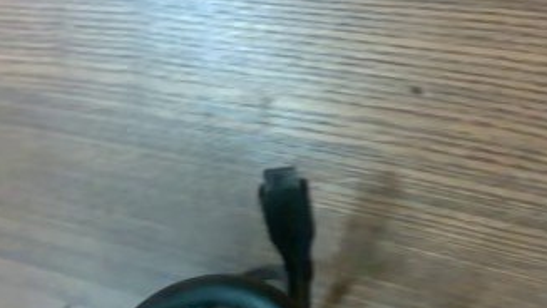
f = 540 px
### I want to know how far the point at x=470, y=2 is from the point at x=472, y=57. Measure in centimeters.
approx 1.8 centimeters

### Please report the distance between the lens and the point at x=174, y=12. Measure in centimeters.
The camera is 22.5 centimeters from the point at x=174, y=12.

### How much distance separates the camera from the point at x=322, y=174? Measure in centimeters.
About 20.1 centimeters from the camera.

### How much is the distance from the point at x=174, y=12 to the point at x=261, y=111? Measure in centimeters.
About 5.5 centimeters.

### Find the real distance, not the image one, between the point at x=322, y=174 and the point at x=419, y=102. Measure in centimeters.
The distance is about 4.4 centimeters.

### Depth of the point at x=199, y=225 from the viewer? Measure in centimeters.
It's roughly 22.5 centimeters from the lens.

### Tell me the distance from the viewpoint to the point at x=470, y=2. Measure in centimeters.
17.5 centimeters.

